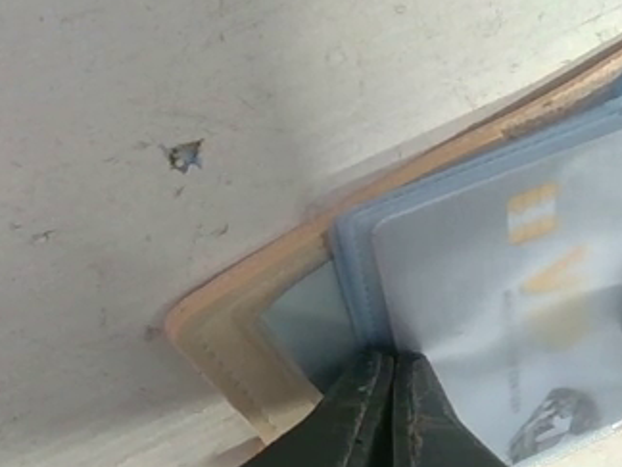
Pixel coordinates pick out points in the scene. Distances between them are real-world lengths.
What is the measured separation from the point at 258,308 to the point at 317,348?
0.02 meters

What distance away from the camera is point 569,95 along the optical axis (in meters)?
0.13

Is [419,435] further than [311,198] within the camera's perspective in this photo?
No

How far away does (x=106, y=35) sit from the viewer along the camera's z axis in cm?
9.6

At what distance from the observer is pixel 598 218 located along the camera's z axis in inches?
5.38

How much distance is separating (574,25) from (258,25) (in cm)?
4.9

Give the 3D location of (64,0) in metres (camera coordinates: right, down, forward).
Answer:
(-0.025, -0.024, 0.091)

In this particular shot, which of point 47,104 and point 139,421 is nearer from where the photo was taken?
point 47,104

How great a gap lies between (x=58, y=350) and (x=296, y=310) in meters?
0.04

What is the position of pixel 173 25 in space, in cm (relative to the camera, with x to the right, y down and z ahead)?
(-1.5, -2.3, 9.8)

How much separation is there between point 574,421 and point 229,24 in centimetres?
11.7

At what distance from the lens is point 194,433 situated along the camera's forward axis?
147 millimetres

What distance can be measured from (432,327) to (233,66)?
0.06m

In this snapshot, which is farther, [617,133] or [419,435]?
[617,133]

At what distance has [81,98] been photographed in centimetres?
9.9

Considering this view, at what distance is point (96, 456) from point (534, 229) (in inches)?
3.21

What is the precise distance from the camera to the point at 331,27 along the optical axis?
105 mm

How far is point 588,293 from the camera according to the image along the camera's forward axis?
14.7cm

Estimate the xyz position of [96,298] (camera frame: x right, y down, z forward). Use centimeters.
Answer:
(-2.9, 0.9, 12.0)

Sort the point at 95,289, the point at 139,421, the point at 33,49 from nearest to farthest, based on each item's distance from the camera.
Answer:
the point at 33,49
the point at 95,289
the point at 139,421

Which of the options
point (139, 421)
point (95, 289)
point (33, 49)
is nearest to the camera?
point (33, 49)

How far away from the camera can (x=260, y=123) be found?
0.362ft

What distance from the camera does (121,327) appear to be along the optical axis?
125 millimetres
